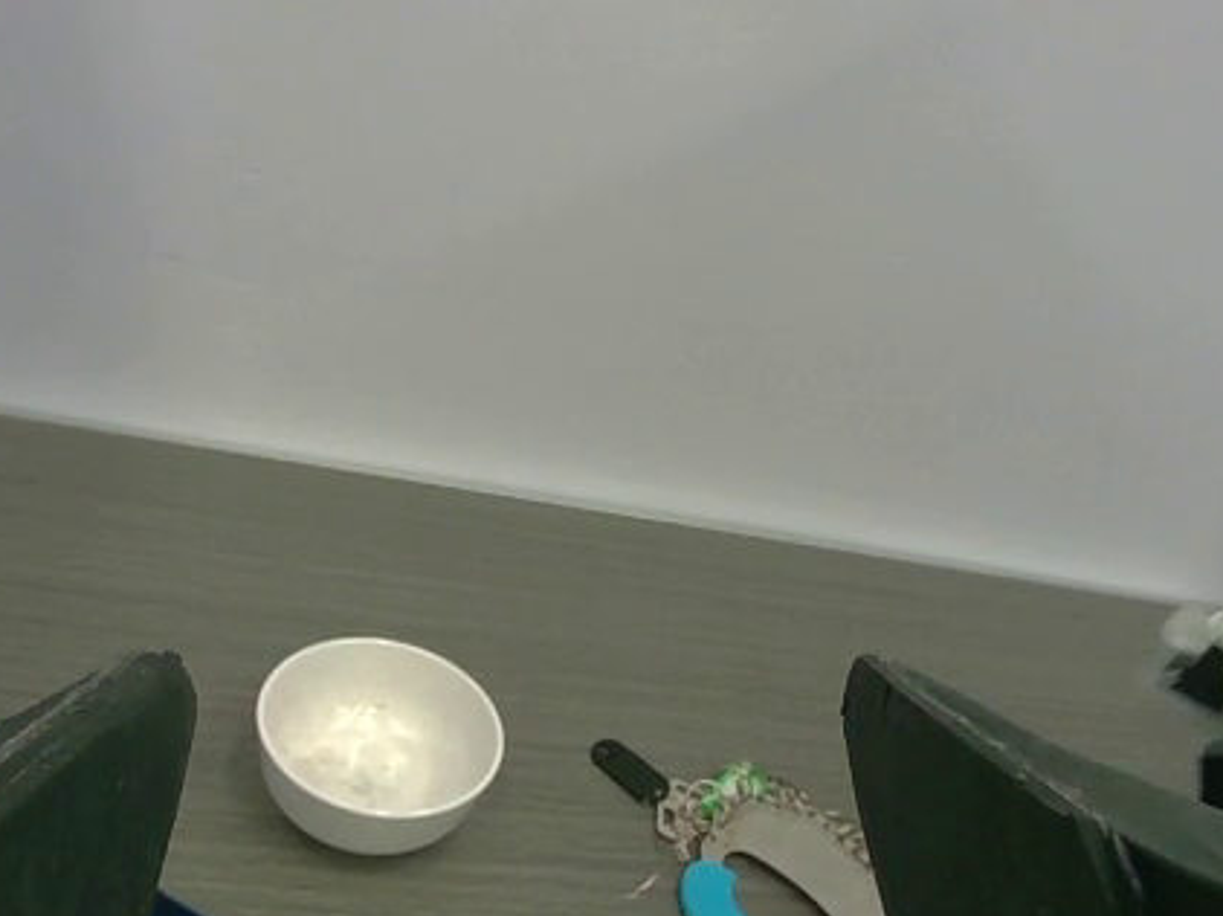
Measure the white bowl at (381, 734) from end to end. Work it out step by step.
Actual span ≈ 10.6 cm
Edges: (262, 746), (502, 746)
Span in the image = 502 − 262 = 240 px
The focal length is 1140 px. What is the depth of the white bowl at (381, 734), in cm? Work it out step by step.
Distance from the camera = focal length × actual span / span in the image = 1140 × 10.6 / 240 = 50.4 cm
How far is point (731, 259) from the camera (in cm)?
74.4
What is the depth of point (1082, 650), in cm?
81.6
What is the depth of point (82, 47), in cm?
62.6
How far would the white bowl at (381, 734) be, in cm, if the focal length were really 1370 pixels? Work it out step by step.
Distance from the camera = focal length × actual span / span in the image = 1370 × 10.6 / 240 = 60.5 cm
